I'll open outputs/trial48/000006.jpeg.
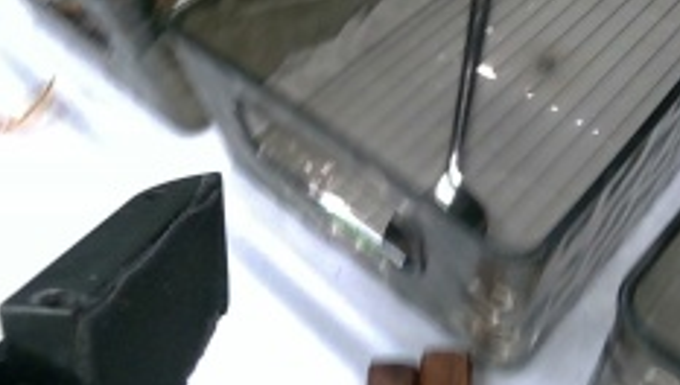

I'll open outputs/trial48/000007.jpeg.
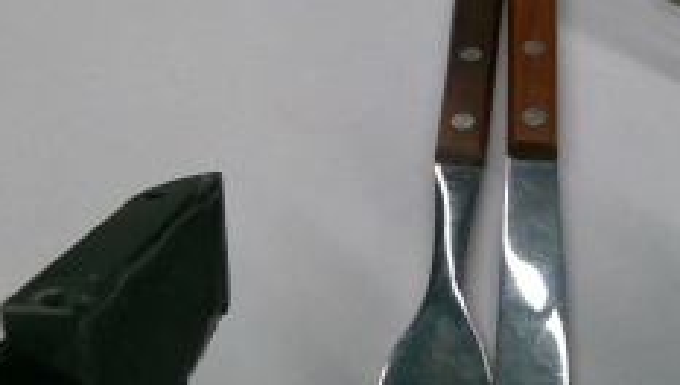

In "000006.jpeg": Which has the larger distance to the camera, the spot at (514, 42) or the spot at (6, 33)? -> The spot at (6, 33) is more distant.
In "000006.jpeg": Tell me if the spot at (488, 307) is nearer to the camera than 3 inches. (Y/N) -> N
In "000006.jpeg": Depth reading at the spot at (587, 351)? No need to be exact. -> The depth is 8 inches.
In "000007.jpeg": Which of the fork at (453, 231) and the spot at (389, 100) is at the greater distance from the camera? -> The spot at (389, 100) is deeper.
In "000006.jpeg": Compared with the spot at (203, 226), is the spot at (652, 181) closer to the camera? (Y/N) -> N
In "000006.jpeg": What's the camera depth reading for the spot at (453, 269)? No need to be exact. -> The camera is 7 inches from the spot at (453, 269).
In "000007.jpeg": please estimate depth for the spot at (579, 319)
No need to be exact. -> Its depth is about 5 inches.
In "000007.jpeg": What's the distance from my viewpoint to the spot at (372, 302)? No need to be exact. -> It's 6 inches away.
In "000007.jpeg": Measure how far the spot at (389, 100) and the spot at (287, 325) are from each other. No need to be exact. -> That's roughly 3 inches.
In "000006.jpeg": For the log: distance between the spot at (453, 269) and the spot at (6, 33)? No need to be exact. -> That's roughly 12 inches.
